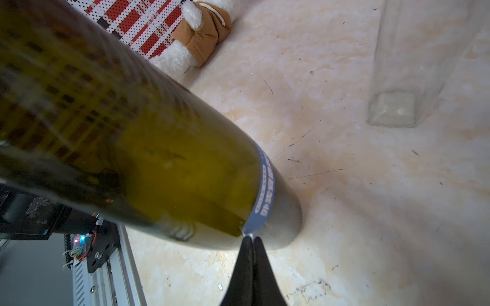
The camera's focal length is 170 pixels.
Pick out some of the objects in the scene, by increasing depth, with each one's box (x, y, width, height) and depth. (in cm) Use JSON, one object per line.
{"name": "white brown plush toy", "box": [150, 0, 90, 80], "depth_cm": 39.1}
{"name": "red white plaid cloth", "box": [67, 0, 115, 59], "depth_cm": 53.5}

